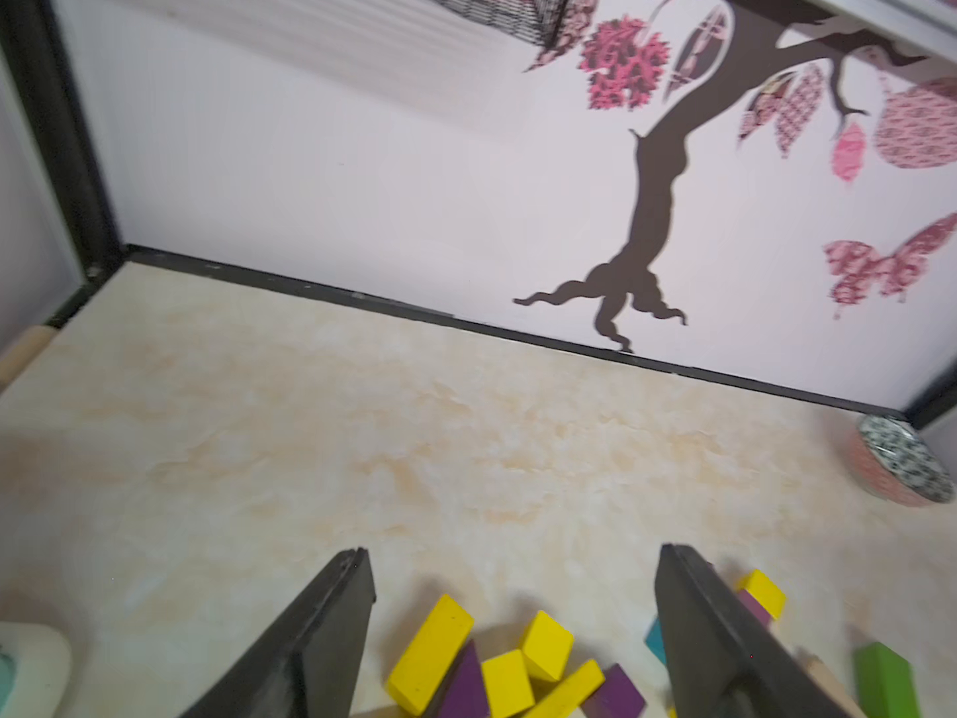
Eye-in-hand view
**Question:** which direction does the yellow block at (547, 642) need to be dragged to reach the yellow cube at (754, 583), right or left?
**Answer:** Right.

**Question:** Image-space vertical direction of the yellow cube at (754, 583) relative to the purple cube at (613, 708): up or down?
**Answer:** Up.

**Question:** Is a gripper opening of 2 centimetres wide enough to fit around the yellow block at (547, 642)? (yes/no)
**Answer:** No.

